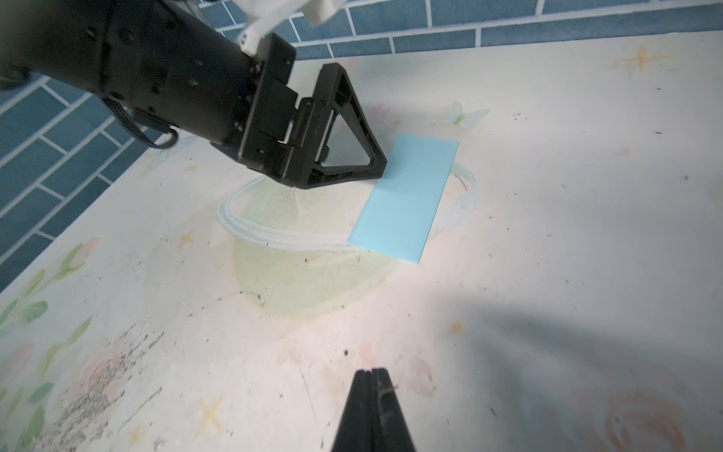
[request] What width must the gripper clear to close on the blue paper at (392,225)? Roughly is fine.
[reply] I'd estimate 0.06 metres.
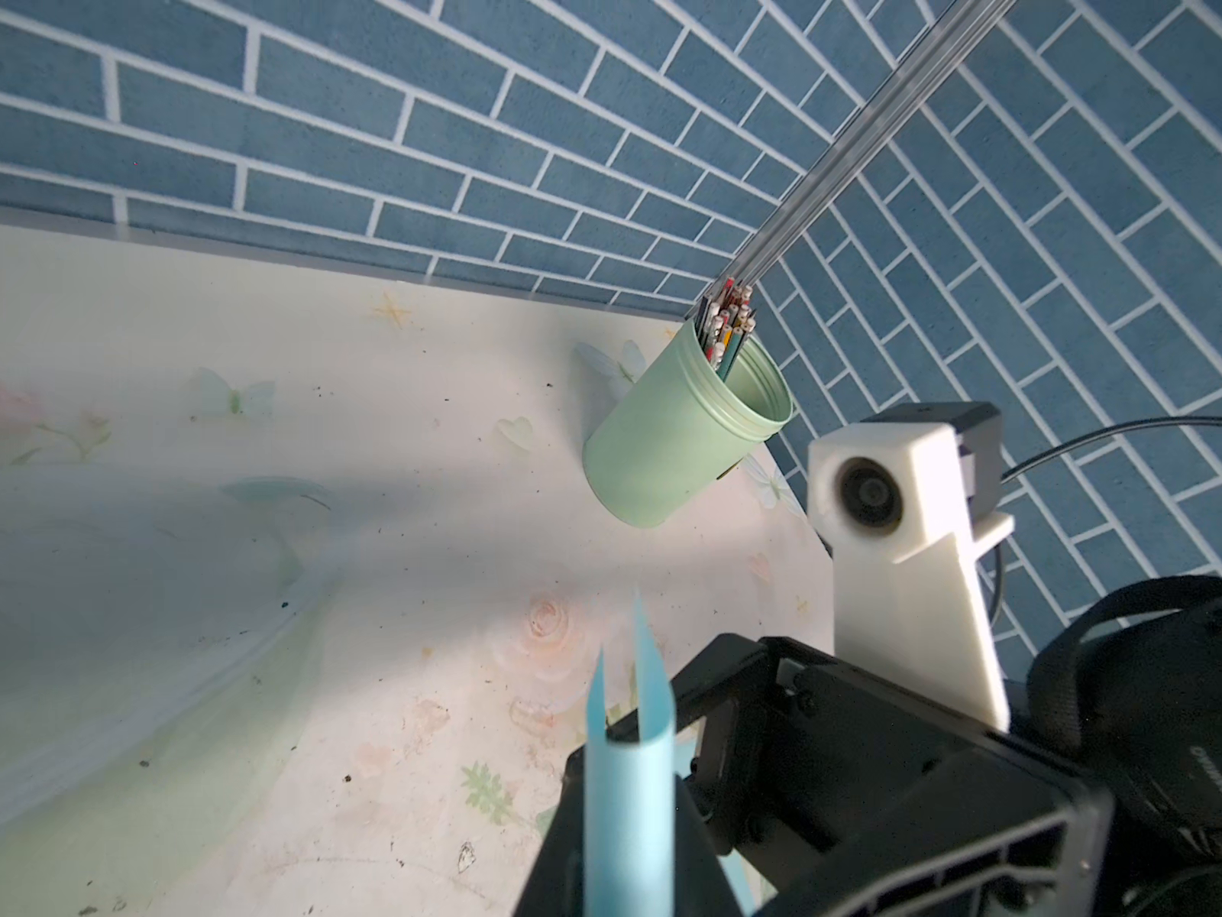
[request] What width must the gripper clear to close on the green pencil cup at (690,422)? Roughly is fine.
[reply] I'd estimate 0.10 metres.
